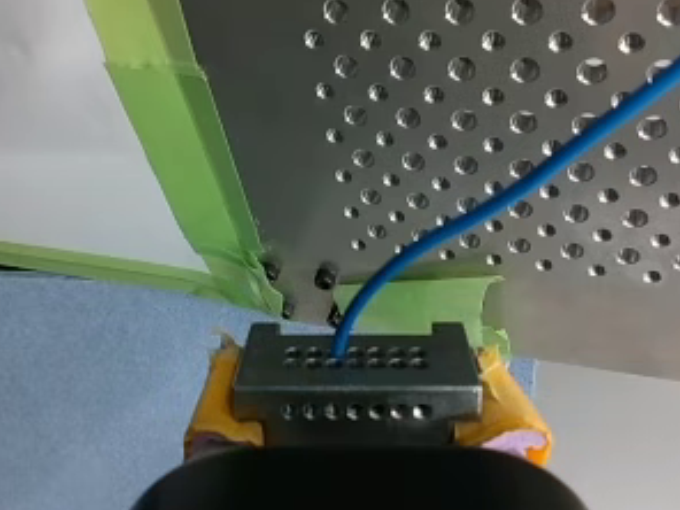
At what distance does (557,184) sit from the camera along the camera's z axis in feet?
0.835

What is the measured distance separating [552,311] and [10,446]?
1.411 feet

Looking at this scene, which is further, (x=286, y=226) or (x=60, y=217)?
(x=60, y=217)

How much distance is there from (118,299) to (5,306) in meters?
0.084

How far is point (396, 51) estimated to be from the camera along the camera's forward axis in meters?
0.235

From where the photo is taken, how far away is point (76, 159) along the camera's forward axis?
33.6 centimetres

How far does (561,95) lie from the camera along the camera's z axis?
0.754 ft

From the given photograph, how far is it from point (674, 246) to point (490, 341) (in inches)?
3.88

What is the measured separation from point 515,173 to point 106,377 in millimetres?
331

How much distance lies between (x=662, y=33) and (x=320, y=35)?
0.351 feet

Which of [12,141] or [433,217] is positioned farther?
[12,141]

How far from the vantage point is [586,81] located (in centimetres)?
22.2

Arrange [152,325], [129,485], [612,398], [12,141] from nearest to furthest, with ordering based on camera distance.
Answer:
[12,141] → [152,325] → [129,485] → [612,398]

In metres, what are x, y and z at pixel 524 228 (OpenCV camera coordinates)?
(0.074, -0.010, 0.275)

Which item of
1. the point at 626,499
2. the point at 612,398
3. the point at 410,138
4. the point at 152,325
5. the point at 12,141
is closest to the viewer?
the point at 410,138

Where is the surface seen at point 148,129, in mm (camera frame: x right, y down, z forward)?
(-83, -54, 301)

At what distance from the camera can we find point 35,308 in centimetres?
44.9

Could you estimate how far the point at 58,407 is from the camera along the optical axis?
0.497 meters

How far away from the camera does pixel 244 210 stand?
0.321 metres

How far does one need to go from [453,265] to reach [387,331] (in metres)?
0.054

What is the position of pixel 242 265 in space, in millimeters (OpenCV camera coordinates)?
(-50, 5, 351)

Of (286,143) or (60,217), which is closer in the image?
(286,143)

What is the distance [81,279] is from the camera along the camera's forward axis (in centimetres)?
42.7
